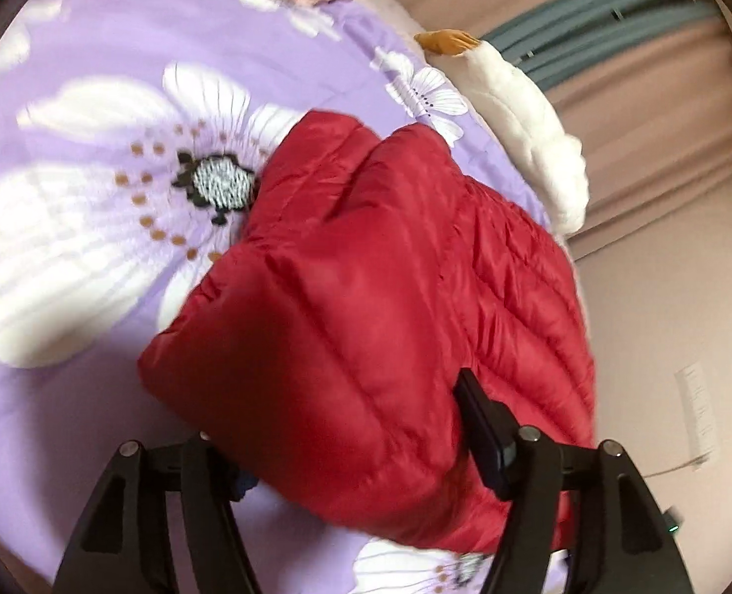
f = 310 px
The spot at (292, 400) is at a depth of 7.1 cm.
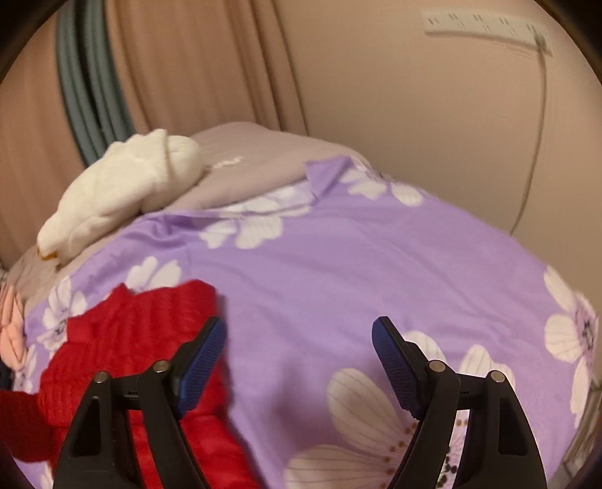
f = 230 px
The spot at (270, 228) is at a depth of 38.2 cm.
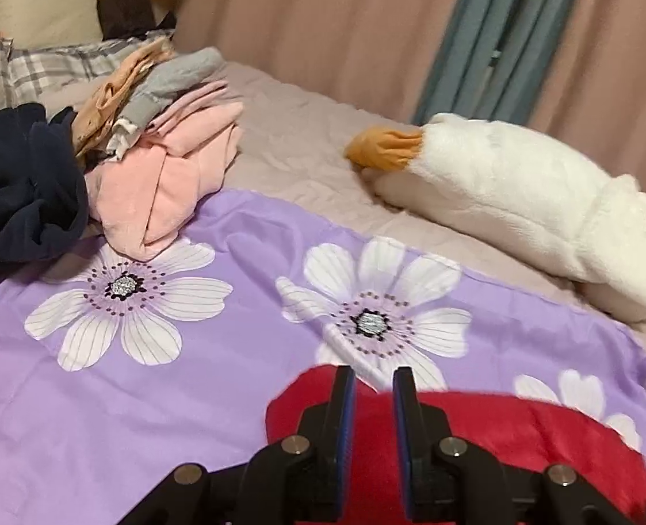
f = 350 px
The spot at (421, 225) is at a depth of 47.7 cm.
